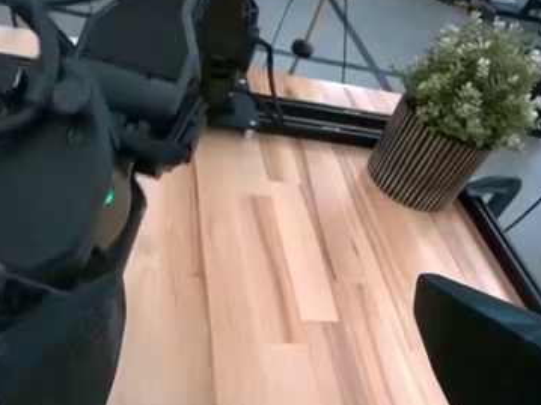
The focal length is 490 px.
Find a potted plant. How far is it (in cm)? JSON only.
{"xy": [467, 113], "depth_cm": 54.1}
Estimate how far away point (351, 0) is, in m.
3.797
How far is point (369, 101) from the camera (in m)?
0.833
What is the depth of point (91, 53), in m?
0.255
